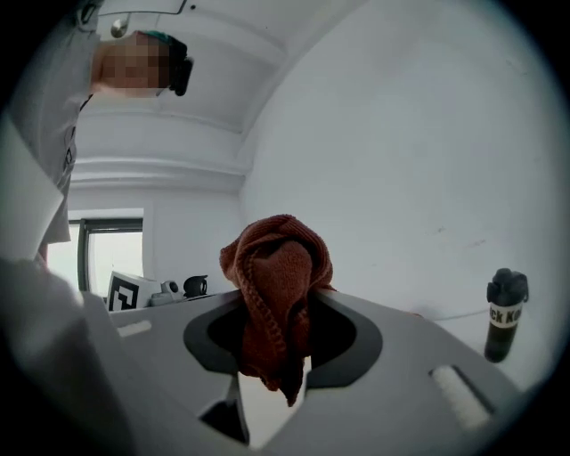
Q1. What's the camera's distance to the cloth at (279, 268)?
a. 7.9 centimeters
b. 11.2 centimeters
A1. a.

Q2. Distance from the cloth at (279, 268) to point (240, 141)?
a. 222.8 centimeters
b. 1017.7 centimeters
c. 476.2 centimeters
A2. a.

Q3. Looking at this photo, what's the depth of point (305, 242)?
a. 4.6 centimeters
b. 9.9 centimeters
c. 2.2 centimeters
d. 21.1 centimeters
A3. b.

